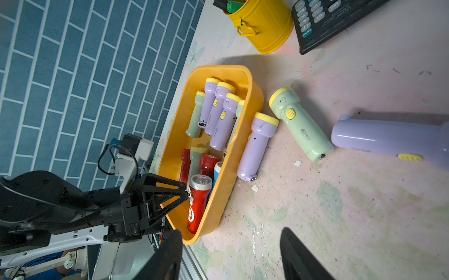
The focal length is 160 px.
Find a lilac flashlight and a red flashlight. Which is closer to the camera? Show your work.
Lilac flashlight: at (264, 125), depth ≈ 27.7 cm
Red flashlight: at (208, 161), depth ≈ 35.5 cm
Depths: 27.7 < 35.5
Closer: lilac flashlight
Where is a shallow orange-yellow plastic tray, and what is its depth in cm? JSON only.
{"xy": [236, 75], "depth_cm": 33.2}
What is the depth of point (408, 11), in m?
0.208
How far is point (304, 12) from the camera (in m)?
0.287
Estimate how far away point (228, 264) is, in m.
0.324
